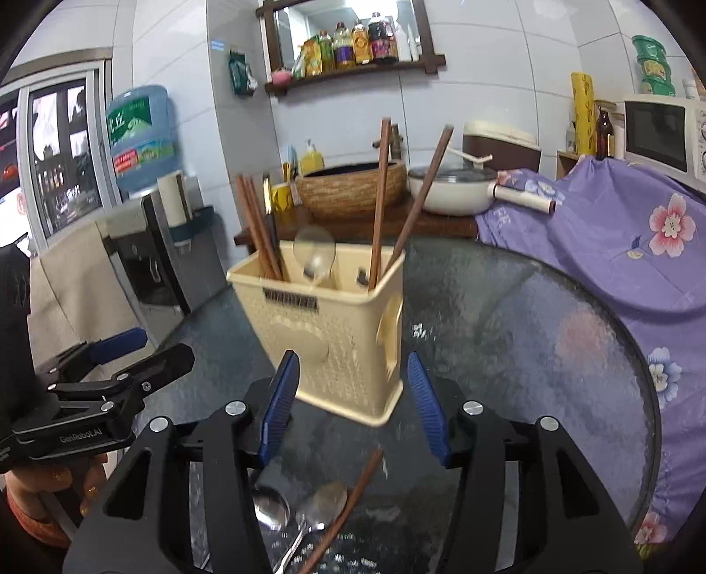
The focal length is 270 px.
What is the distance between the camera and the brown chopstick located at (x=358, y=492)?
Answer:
7.2 inches
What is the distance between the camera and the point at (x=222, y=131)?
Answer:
30.4 inches
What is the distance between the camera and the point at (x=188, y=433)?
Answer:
2.5 inches
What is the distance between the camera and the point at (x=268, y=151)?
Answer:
42.0 inches
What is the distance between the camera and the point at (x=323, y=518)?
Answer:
6.5 inches
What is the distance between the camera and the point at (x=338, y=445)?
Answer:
9.1 inches
